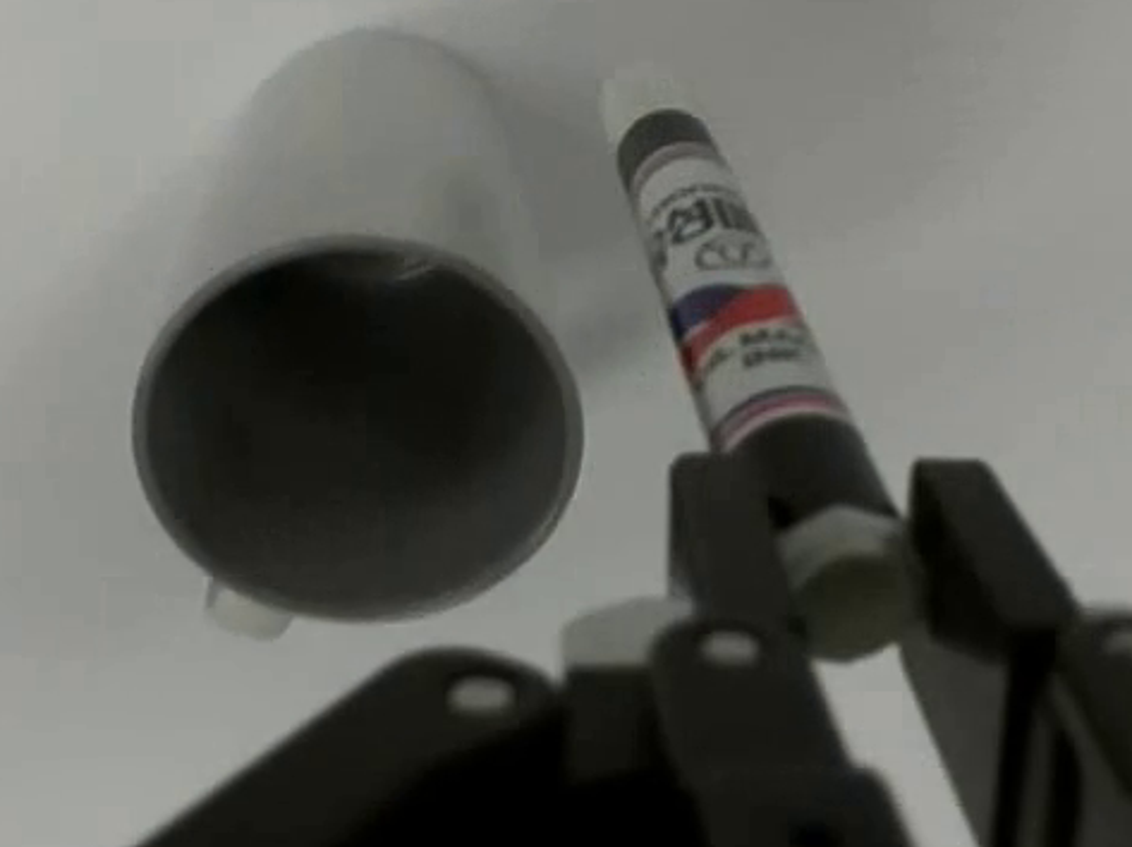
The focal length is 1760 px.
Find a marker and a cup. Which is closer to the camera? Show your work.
Marker: pixel (778, 422), depth ~ 19.0 cm
Cup: pixel (355, 381), depth ~ 39.8 cm
Compare the depths: 19.0 < 39.8
Closer to the camera: marker
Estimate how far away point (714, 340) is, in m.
0.21
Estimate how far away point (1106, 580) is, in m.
0.53
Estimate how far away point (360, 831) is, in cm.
10.5
